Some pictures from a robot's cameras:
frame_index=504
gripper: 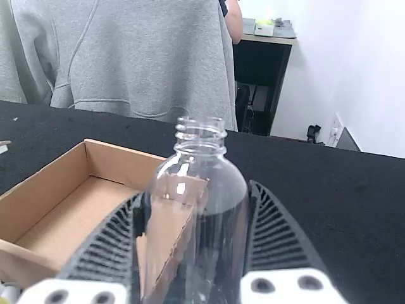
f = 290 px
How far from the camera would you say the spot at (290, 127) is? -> 117.0 centimeters
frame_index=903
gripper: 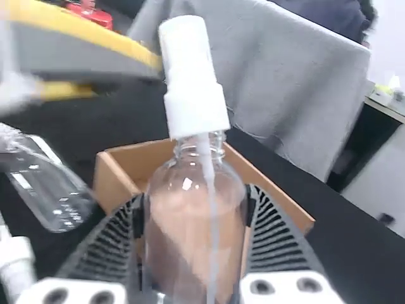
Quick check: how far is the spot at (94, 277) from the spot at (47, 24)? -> 8.4 centimeters
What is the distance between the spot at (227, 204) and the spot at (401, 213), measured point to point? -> 115.3 centimeters
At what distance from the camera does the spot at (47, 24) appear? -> 9.8 centimeters
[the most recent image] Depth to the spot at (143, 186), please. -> 31.7 centimeters
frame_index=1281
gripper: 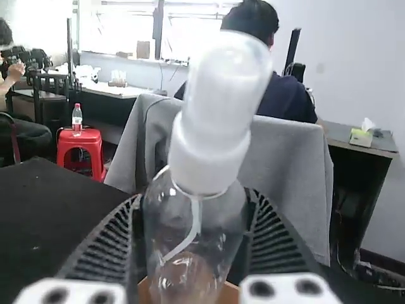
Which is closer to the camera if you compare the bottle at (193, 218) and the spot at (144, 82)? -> the bottle at (193, 218)
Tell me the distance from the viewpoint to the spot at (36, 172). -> 61.7 centimeters
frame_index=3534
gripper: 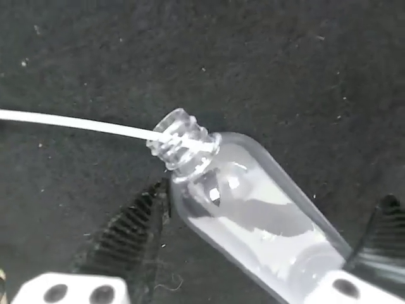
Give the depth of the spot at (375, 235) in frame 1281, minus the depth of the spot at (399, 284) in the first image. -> 84.4 centimeters
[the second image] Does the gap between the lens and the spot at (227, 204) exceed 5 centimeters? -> yes
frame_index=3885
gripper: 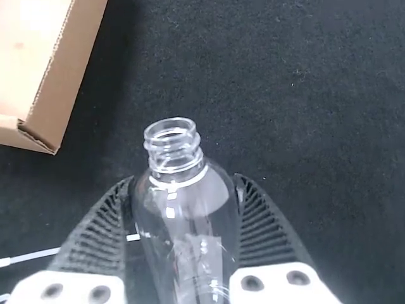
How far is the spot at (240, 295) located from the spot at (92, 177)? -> 14.6 centimeters
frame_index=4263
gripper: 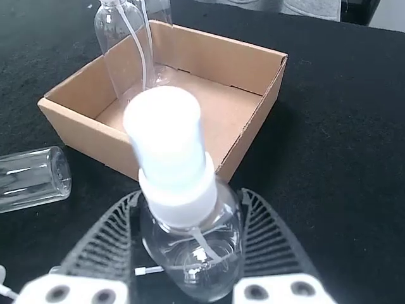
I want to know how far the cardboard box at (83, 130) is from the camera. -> 21.6 centimeters
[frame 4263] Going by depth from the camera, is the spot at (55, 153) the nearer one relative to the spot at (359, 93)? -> yes
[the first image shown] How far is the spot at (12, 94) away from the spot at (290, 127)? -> 96.2 centimeters
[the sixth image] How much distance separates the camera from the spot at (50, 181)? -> 20.7 centimeters
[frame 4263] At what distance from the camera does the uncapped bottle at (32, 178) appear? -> 20.7 centimeters
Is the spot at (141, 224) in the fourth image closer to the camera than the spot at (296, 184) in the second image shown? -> yes
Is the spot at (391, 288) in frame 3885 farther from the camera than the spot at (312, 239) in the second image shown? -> no
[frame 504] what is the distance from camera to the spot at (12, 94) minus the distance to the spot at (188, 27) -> 7.9 centimeters
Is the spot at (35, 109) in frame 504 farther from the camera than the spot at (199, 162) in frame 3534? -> yes
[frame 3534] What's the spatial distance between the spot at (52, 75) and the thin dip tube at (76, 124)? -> 2.1 centimeters
